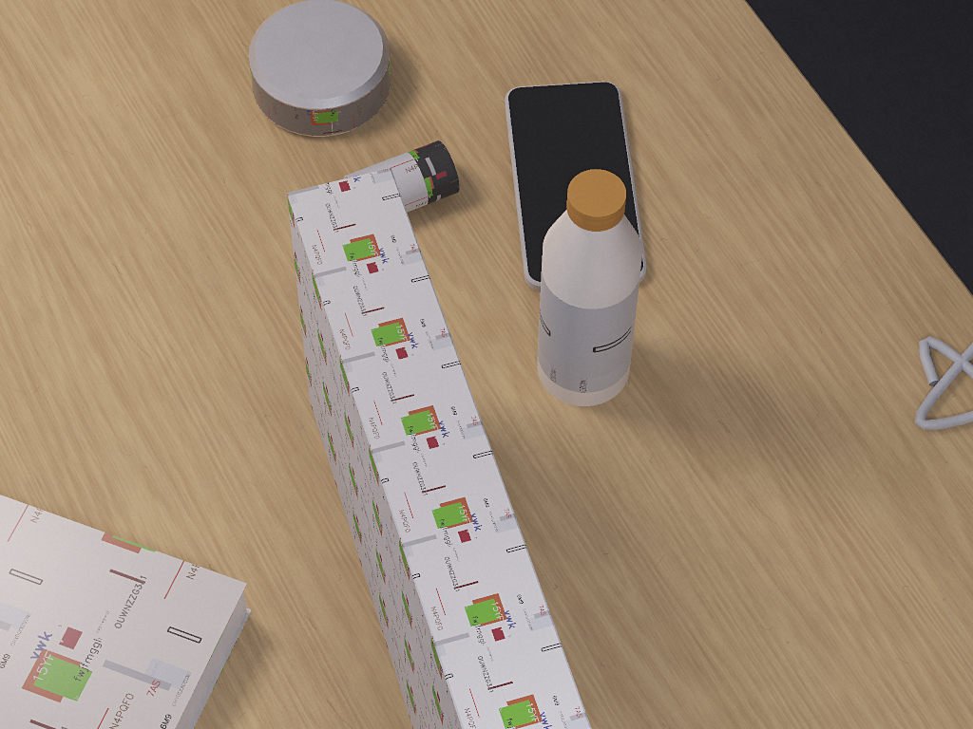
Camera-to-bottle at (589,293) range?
4.1 feet
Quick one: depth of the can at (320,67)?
4.7 feet
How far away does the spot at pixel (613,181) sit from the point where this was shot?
4.0 feet
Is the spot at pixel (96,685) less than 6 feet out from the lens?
yes
